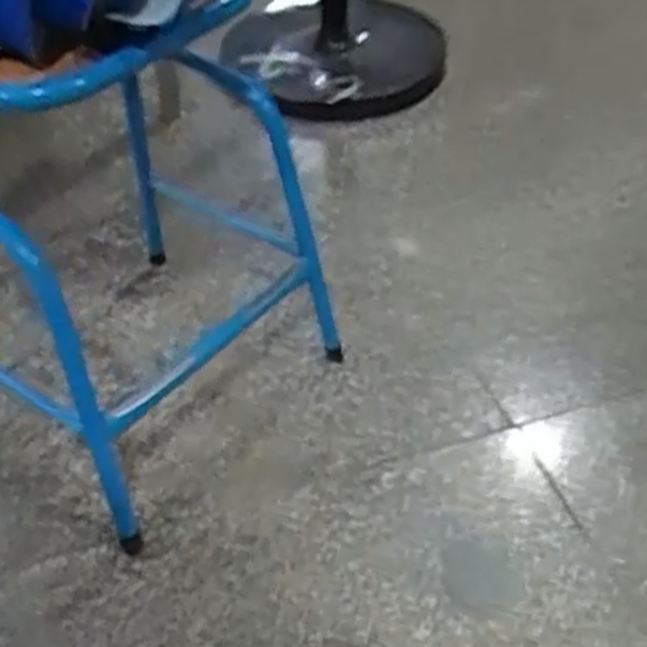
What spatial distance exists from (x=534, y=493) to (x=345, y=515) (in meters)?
0.23

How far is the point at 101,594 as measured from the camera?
97.0 cm

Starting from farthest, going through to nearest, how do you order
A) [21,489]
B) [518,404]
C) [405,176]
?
[405,176] → [518,404] → [21,489]

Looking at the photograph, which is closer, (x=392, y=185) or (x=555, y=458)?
(x=555, y=458)

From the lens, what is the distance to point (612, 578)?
98.7 cm

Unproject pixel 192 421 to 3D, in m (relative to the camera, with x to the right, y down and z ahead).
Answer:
(-0.164, 0.123, 1.159)

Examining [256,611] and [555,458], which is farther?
[555,458]

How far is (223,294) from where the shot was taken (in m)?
1.38

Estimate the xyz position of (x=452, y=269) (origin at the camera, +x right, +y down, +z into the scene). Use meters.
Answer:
(0.194, -0.080, 1.427)

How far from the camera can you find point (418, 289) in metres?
1.37

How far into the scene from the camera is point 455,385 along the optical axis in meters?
1.18

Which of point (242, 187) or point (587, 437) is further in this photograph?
point (242, 187)

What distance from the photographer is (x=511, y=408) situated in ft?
3.89

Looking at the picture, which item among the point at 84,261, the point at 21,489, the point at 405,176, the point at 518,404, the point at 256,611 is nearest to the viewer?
the point at 256,611

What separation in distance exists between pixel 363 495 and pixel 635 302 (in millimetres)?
510

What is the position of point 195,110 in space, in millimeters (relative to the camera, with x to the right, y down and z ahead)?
(-232, -382, 1720)

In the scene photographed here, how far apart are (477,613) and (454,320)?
47.3 cm

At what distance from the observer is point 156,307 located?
50.70 inches

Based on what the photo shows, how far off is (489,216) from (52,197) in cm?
70.7

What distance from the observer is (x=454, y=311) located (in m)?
1.33

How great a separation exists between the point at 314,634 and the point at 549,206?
0.83 m

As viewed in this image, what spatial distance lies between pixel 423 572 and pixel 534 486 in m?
0.19

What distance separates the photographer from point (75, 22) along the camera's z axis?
27.90 inches
